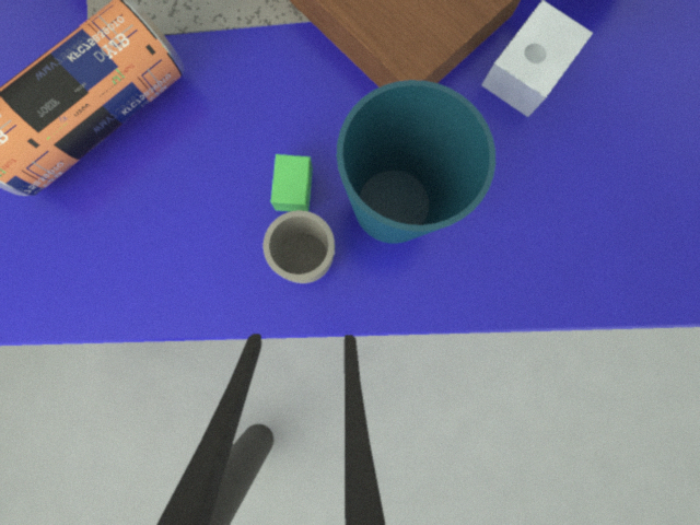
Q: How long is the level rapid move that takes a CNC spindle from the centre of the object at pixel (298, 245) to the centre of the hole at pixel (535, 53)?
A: 206mm
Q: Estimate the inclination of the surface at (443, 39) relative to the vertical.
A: 90 degrees
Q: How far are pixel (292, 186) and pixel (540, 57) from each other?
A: 194mm
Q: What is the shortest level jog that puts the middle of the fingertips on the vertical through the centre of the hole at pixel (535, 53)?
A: 232mm
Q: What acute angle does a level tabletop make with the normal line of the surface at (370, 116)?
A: 8 degrees
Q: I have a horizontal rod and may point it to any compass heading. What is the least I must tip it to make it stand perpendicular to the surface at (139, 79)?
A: 20 degrees
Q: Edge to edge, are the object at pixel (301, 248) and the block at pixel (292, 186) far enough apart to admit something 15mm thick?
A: No
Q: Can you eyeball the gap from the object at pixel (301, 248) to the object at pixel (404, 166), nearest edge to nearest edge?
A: 18mm
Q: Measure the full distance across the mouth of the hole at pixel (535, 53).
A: 15mm
